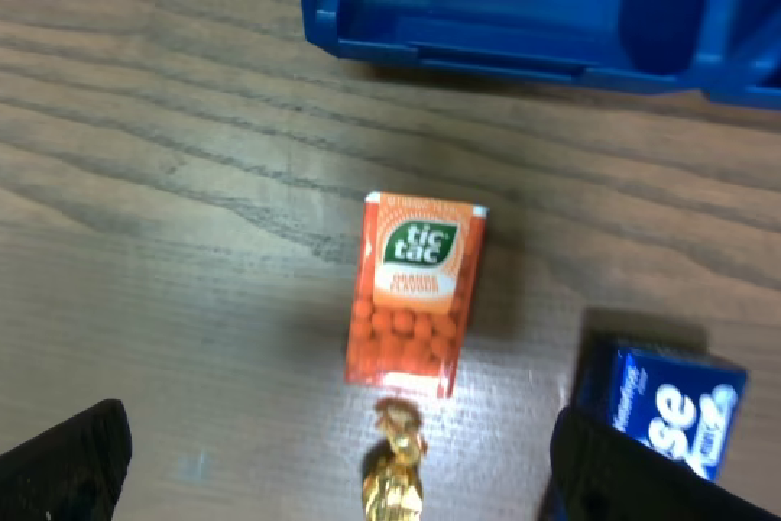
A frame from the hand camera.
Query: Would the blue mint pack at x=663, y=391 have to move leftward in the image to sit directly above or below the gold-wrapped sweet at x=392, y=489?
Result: Yes.
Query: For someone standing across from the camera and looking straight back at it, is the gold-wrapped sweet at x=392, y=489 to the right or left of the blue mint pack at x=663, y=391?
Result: Right.
